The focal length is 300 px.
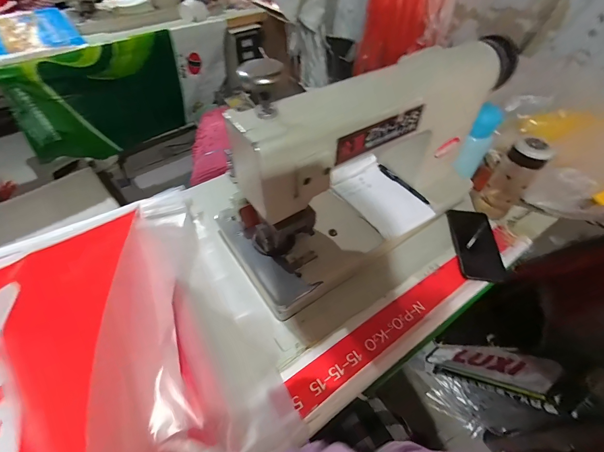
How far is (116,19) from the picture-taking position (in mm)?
1228

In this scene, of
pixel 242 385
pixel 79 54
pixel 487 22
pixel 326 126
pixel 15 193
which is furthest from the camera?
pixel 15 193

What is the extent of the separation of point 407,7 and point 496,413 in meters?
1.272

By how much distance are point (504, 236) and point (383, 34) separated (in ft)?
2.499

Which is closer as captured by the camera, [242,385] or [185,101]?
[242,385]

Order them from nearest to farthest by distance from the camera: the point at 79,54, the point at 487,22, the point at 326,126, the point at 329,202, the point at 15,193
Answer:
the point at 326,126 < the point at 329,202 < the point at 487,22 < the point at 79,54 < the point at 15,193

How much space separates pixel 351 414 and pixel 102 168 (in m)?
1.664

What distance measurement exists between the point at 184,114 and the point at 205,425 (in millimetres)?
1529

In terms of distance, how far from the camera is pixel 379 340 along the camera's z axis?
481 mm

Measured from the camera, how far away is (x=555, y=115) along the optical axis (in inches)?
25.07

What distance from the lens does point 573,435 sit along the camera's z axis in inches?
26.94

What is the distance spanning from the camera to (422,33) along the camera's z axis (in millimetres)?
917

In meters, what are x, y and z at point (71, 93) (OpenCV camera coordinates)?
(-0.933, -0.538, 1.226)

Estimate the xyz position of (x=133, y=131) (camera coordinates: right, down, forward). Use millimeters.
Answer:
(-872, -489, 1571)

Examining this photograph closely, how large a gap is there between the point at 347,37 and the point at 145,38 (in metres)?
0.840

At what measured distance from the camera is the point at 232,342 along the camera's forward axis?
1.532 ft

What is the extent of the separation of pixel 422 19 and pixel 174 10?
1.029 meters

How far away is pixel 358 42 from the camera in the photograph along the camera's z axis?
1059mm

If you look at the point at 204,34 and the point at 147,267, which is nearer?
the point at 147,267

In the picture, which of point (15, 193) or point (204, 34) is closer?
point (204, 34)

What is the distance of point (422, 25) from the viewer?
2.998ft

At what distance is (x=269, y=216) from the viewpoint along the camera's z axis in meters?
0.425

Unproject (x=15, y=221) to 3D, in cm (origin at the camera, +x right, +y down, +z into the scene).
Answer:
(-120.1, -1.9, 127.4)
